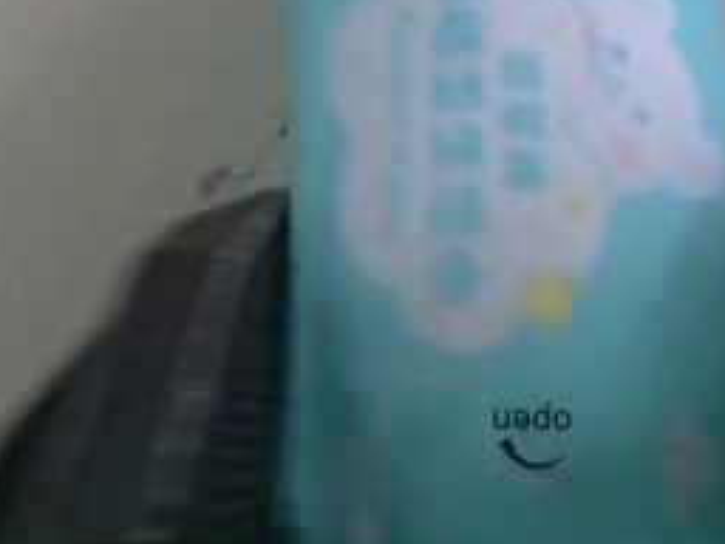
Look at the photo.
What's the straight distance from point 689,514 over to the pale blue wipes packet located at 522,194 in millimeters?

Looks like 27 mm.

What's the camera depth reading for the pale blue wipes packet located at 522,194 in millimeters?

Estimated at 88 mm.

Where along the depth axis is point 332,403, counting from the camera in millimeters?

Looks like 87 mm.

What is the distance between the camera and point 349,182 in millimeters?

Depth: 91 mm.

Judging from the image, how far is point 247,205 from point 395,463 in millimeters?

roughly 25 mm

